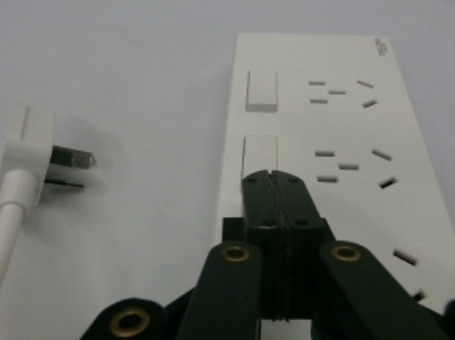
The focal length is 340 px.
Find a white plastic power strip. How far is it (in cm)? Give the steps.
Pixel: (323, 138)
Edge pixels: (225, 154), (434, 177)
Size in the image = √((434 - 225)² + (177 - 154)²) = 210 px
Physical size ≈ 8.3 cm
Distance from the camera = focal length · physical size / size in the image = 340 · 8.3 / 210 = 13.4 cm
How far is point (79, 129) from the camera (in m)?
0.181
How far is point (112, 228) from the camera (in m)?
0.147
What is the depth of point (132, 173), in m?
0.164
